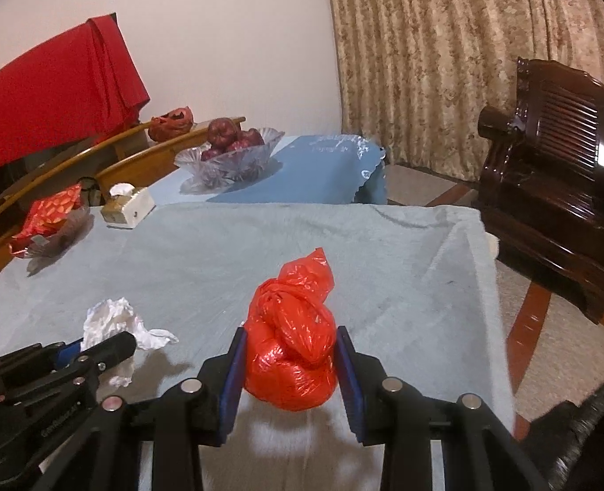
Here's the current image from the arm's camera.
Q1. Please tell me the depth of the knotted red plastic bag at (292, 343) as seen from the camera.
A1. Roughly 10.7 centimeters.

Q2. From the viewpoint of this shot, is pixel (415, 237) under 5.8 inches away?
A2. No.

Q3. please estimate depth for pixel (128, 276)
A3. Roughly 34.6 centimeters.

